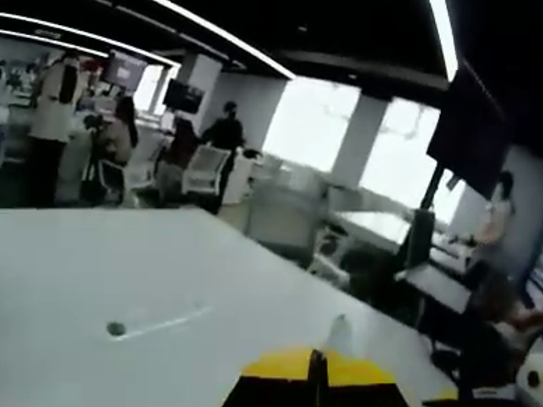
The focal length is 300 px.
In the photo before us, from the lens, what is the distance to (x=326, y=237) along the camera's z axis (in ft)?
7.990

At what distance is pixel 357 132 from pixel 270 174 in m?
1.671

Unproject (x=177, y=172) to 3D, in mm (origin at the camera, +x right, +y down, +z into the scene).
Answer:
(-1012, -325, 3037)

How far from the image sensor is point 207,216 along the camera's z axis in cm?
126.7

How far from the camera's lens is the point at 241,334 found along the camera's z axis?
1.897ft

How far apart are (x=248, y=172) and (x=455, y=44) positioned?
3488 mm

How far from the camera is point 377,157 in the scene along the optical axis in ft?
15.130

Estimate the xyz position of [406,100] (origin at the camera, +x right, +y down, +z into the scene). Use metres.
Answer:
(2.204, -1.771, 4.383)

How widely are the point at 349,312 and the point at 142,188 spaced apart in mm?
2427

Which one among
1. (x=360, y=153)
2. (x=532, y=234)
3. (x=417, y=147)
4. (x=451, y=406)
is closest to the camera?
(x=451, y=406)

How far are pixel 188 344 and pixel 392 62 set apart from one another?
4205 millimetres

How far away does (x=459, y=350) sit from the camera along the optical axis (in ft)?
2.257

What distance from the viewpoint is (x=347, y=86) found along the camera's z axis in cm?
493.4

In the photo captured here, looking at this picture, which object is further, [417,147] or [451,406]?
[417,147]

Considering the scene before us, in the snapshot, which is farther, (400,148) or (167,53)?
(167,53)

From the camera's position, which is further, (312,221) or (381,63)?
(381,63)

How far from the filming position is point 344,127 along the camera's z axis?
16.187 feet

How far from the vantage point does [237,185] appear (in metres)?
4.529

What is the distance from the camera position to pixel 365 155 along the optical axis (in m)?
4.717

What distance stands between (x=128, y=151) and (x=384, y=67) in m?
3.460

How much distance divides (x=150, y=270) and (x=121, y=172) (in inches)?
78.20

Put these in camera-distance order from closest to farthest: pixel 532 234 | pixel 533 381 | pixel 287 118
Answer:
pixel 533 381
pixel 532 234
pixel 287 118

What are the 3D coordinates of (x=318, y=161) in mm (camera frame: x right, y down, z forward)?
(819, -743, 5164)
